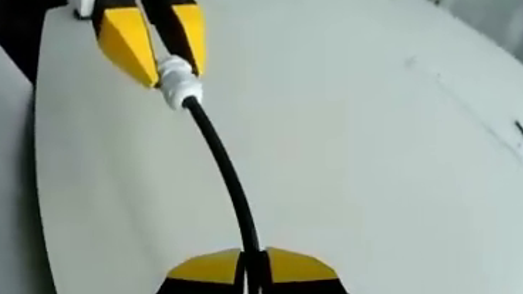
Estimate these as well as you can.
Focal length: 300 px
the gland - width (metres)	0.020
